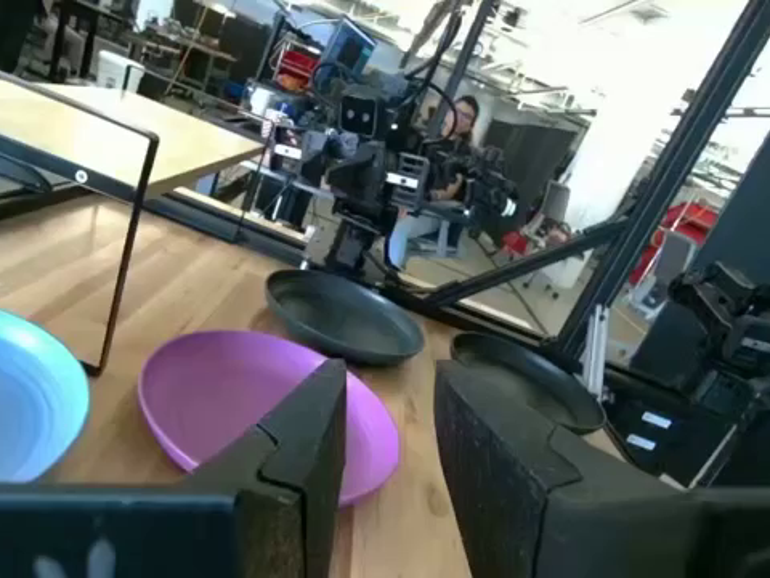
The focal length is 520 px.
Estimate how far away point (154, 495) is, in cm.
3.5
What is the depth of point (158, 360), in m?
0.38
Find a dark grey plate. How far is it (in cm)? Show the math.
Pixel: (344, 320)
Edges: (267, 285), (418, 353)
Span in the image = √((418 - 267)² + (353 - 285)²) = 166 px
Real span ≈ 19.4 cm
Distance from the camera = focal length × real span / span in the image = 520 × 19.4 / 166 = 60.8 cm
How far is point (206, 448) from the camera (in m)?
0.35
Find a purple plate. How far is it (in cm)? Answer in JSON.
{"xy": [220, 376], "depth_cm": 43.1}
